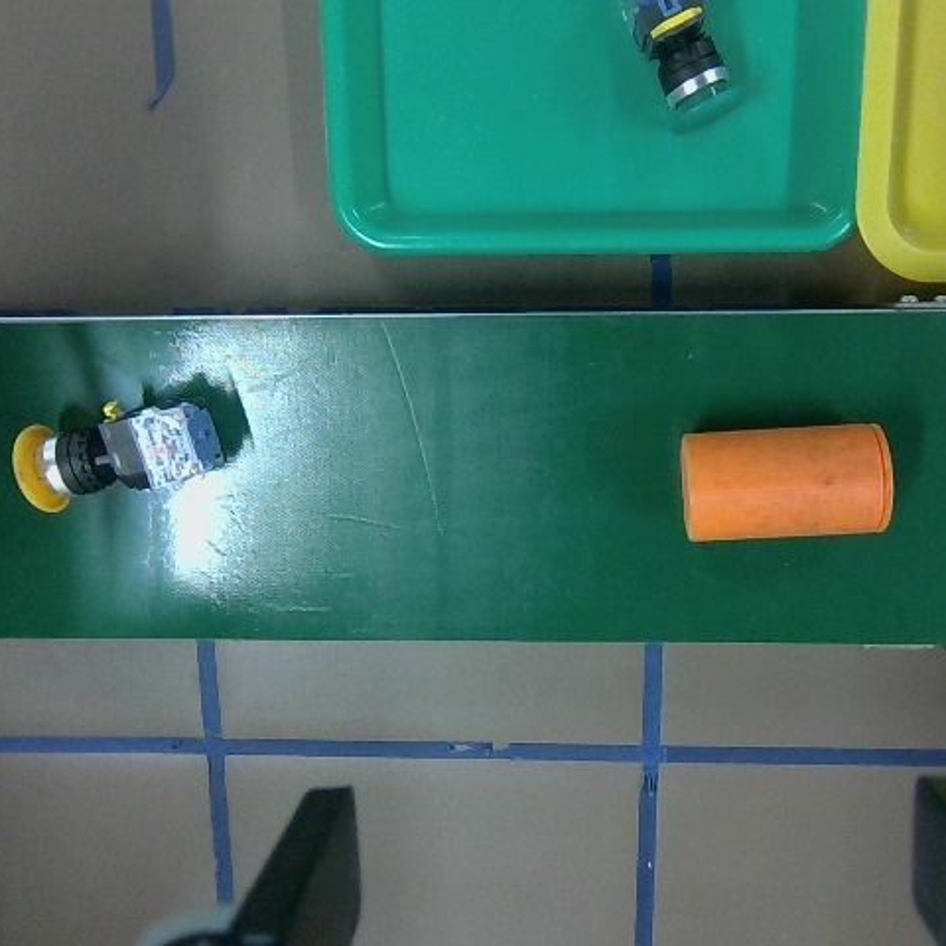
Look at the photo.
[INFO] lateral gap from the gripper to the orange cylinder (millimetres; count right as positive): +82
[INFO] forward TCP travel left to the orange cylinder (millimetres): 222
